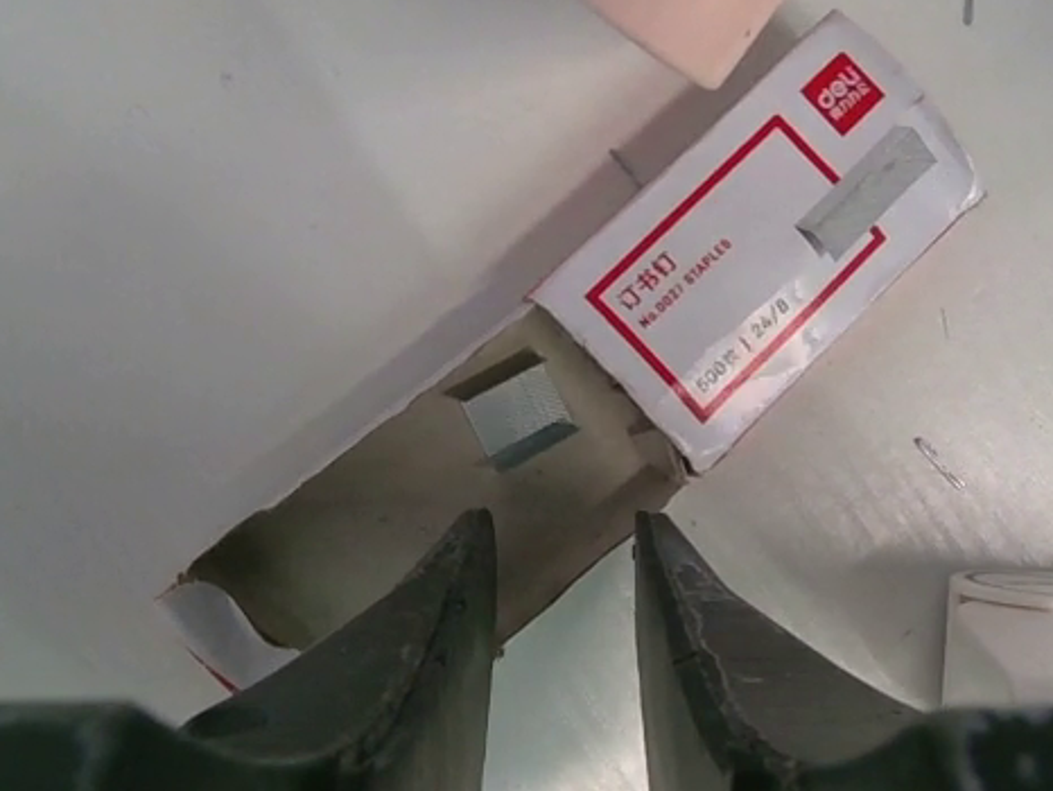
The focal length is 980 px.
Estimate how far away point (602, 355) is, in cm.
14.5
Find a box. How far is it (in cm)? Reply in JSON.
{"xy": [758, 245], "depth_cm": 15.0}
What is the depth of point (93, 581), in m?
0.15
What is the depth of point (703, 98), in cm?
16.3
